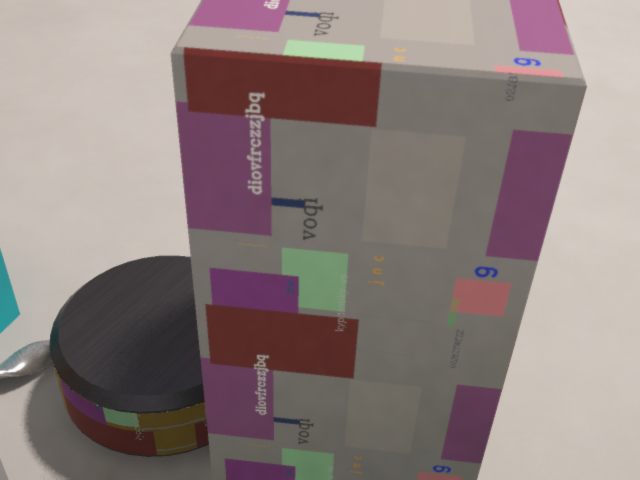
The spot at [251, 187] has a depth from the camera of 132 mm.
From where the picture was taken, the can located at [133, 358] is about 289 mm away.
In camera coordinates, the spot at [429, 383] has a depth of 158 mm.
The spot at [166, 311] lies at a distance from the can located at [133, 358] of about 27 mm.
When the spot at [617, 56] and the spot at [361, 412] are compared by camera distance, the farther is the spot at [617, 56].
